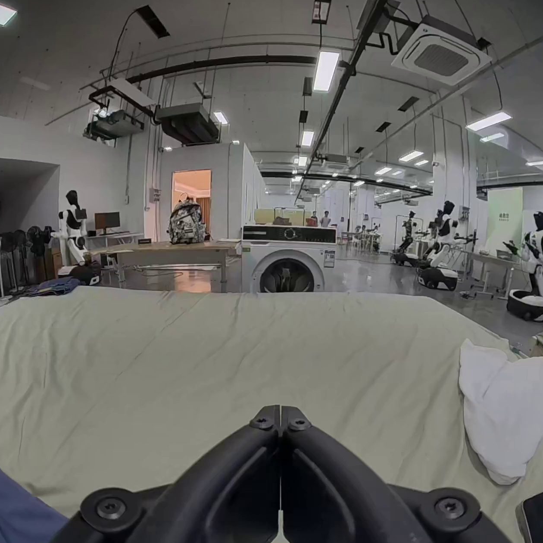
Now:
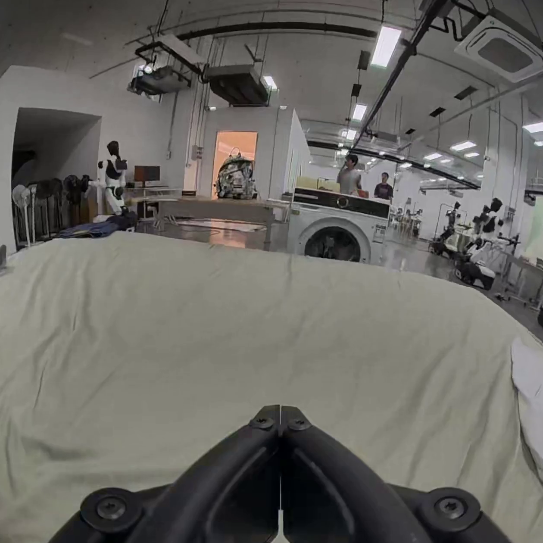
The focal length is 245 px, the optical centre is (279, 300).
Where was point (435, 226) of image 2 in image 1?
[393, 238]
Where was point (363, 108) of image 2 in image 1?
[310, 134]
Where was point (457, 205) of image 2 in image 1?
[412, 214]
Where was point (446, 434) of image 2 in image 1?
[378, 448]
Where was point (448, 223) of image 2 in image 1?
[406, 233]
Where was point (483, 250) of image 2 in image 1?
[442, 253]
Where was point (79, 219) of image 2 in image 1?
[44, 270]
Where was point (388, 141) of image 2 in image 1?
[339, 163]
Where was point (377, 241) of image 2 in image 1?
[328, 266]
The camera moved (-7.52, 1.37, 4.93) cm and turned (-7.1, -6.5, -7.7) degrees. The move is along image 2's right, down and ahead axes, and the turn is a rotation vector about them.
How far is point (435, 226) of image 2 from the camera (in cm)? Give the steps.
Match in image 1: (393, 238)
Lens distortion: too large to triangulate
Depth by eye: about 606.0 cm
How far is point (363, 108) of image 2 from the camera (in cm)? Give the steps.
Match in image 1: (310, 134)
Lens distortion: too large to triangulate
Depth by eye: about 506.6 cm
